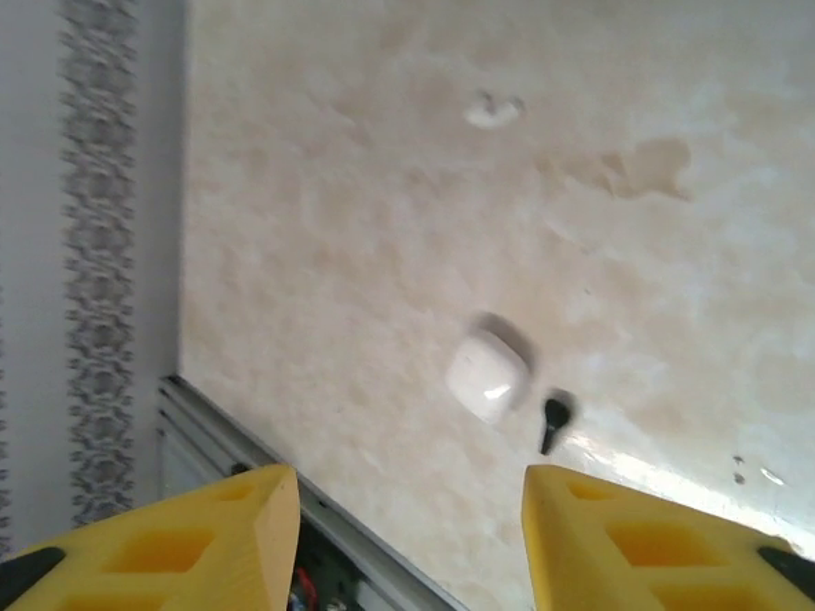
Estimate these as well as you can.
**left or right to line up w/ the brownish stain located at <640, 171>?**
Right.

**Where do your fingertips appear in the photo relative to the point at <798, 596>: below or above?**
Above.

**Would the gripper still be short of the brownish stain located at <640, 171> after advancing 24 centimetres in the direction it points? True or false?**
False.

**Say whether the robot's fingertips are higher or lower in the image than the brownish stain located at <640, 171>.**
Lower.

